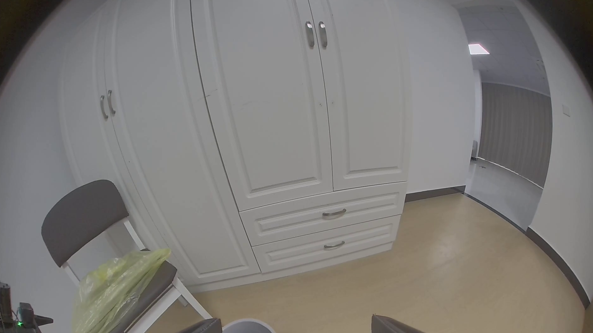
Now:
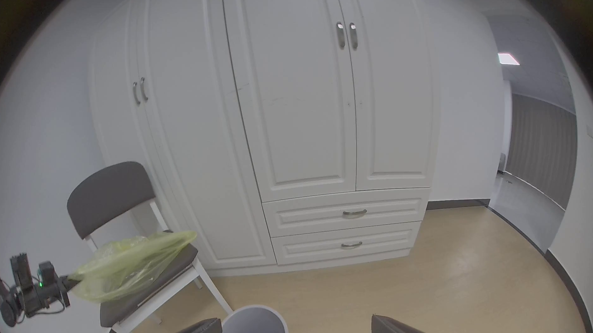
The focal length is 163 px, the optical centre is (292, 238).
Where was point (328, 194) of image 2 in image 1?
[306, 197]
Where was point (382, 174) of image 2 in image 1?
[358, 173]
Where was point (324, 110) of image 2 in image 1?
[296, 112]
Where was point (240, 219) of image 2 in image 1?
[218, 231]
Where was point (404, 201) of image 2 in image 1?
[382, 197]
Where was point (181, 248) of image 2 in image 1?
[158, 267]
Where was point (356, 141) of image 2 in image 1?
[330, 141]
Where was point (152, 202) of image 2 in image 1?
[126, 221]
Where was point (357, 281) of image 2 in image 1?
[343, 281]
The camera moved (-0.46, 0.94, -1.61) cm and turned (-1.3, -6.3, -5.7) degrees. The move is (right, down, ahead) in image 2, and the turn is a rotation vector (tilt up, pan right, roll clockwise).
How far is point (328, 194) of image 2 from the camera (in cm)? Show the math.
Match in image 1: (306, 197)
Lens distortion: small
With the camera's turn undone = (306, 197) rotated by (1.3, 6.3, 5.7) degrees = (329, 195)
Shift in x = 329 − 328 = 1 px, too small to triangulate
Depth by eye ≈ 65.3 cm
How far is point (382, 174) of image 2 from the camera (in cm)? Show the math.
Match in image 1: (358, 173)
Lens distortion: too large to triangulate
Depth by eye ≈ 60.1 cm
